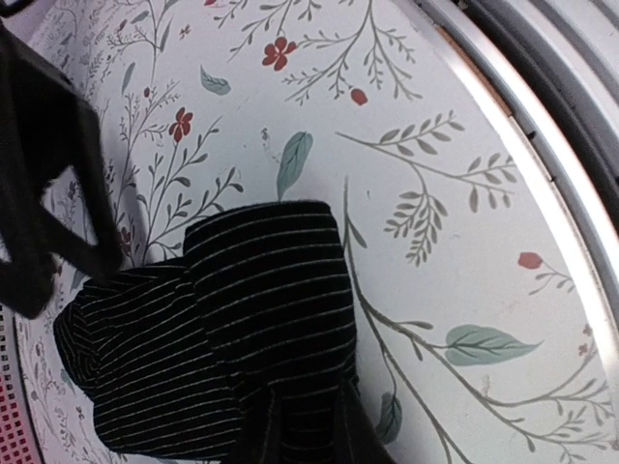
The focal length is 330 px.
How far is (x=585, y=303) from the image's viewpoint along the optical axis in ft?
0.268

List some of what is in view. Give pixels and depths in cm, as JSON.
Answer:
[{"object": "underwear", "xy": [261, 290], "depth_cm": 9.6}]

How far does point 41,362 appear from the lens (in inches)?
8.53

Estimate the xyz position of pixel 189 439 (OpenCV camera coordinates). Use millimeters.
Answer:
(-54, 97, 124)

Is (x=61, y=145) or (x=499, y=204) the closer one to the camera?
(x=499, y=204)

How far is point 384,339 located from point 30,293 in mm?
112

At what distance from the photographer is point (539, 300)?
89 mm

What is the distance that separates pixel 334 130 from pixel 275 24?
7.2 cm

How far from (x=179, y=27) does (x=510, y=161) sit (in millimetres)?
202

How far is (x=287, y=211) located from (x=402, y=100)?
0.061 meters

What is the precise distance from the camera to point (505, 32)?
0.375 feet

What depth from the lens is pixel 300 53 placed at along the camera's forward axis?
135 mm

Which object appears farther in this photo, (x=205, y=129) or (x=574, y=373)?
(x=205, y=129)

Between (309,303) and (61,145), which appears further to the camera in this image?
(61,145)

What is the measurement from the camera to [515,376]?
8.9 cm

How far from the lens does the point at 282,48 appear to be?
0.140m

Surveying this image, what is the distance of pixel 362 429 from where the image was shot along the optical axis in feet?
0.214

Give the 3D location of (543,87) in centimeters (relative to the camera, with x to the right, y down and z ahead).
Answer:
(10.2, -6.0, 10.8)
